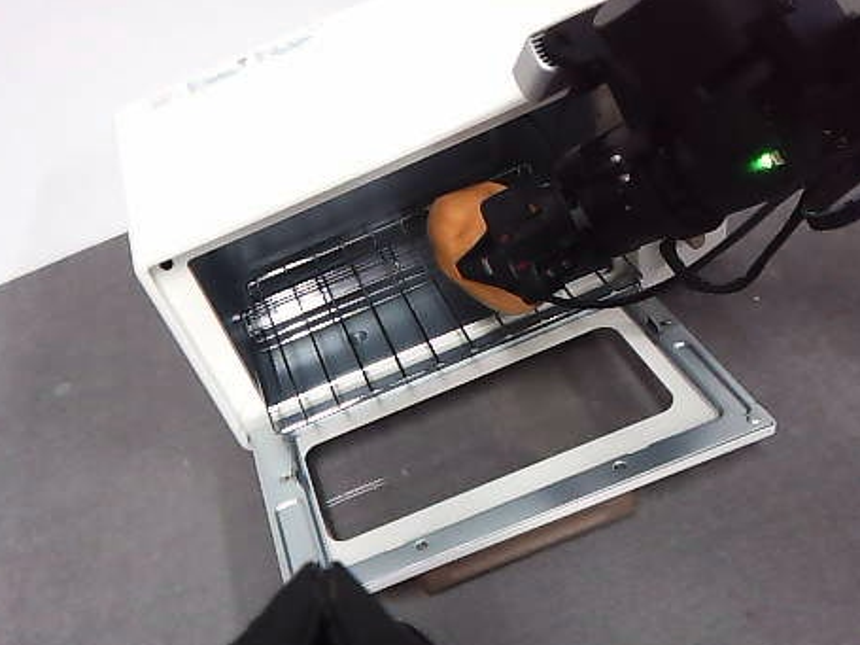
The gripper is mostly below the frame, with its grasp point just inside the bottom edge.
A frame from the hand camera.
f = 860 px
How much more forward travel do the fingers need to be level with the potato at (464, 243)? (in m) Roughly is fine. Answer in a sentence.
I'd say 0.43 meters.
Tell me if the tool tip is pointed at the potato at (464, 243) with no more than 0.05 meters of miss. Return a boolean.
false
